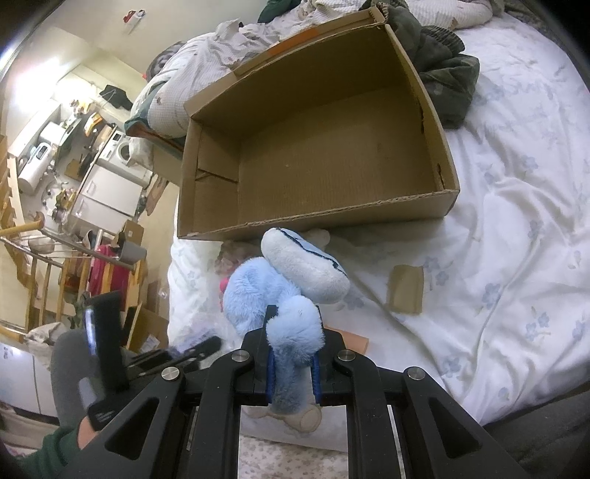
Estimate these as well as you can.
Camera-to-fluffy blue plush toy @ (266, 291) range? Measure in cm. Leave out the unit.
Answer: 13.3
Camera-to-point at (472, 334) range? Measure in cm. Leave out the unit.
Answer: 13.8
Camera-to-point at (170, 215) range? Measure in cm. Leave out the unit.
Answer: 162.2
Camera-to-point at (265, 70) range? Measure in cm. Leave out the unit.
Answer: 19.2
Camera-to-open cardboard box @ (446, 181) range? Measure in cm. Leave out the unit.
Answer: 12.7
Camera-to-point at (158, 265) range? Measure in cm. Leave out the unit.
Answer: 148.3
camera to the point at (175, 244) longer than camera to the point at (202, 196)?
Answer: Yes.
dist the point at (472, 334) to the fluffy blue plush toy @ (266, 291)? Measure in cm. Leave out the unit.
Answer: 17.3
